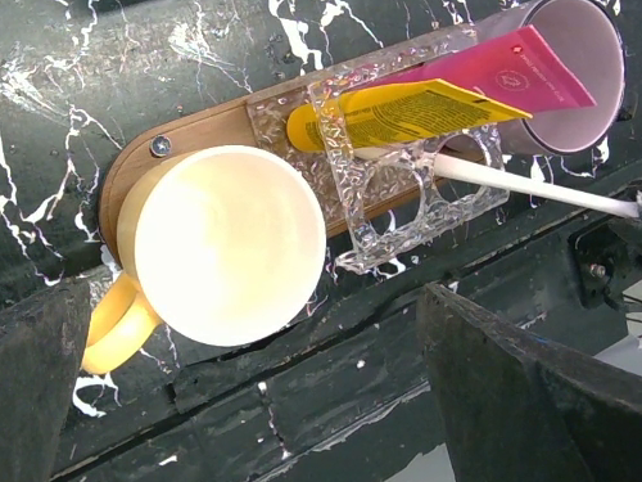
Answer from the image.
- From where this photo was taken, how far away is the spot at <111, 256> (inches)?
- 12.6 inches
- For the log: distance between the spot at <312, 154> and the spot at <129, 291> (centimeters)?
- 14.4 centimeters
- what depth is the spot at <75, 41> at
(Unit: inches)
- 11.7 inches
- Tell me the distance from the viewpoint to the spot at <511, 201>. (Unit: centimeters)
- 46.6 centimeters
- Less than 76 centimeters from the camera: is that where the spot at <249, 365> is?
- Yes
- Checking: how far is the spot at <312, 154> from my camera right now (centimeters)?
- 32.8 centimeters
